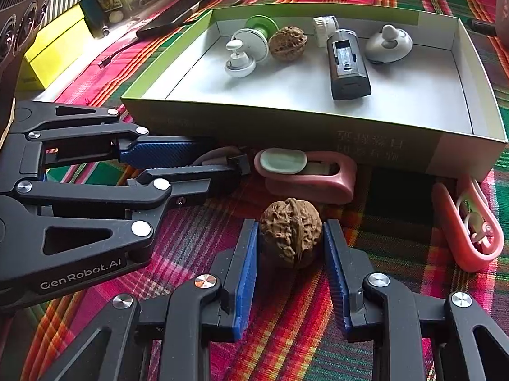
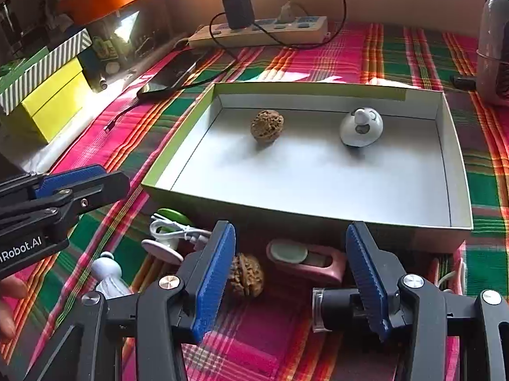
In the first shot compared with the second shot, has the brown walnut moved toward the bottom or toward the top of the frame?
toward the bottom
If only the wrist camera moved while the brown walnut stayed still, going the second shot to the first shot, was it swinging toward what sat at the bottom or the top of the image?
the top
